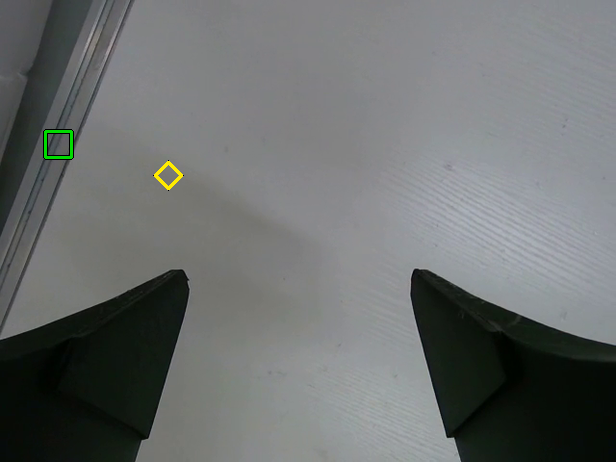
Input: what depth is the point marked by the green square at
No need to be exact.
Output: Around 28 centimeters.
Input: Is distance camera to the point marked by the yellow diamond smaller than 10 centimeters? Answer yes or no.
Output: No.
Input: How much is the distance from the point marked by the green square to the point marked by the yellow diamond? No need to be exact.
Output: Around 9 centimeters.
